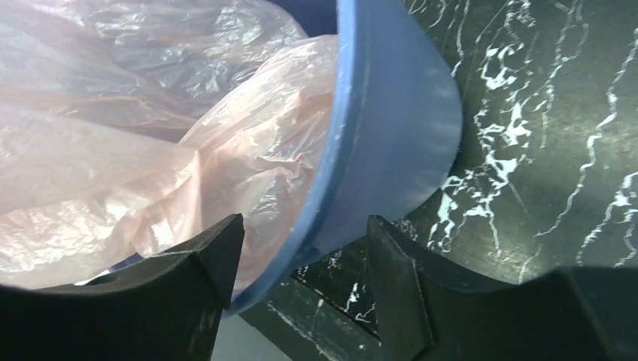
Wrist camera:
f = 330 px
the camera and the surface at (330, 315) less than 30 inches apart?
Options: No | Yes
Yes

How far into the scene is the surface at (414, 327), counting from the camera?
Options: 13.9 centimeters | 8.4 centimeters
8.4 centimeters

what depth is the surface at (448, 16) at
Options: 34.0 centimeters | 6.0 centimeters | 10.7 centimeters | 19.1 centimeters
34.0 centimeters

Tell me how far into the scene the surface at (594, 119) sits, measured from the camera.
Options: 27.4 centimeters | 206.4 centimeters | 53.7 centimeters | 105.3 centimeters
27.4 centimeters

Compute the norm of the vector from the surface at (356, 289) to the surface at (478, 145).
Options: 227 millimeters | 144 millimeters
227 millimeters

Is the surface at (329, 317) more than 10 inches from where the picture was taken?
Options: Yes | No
Yes

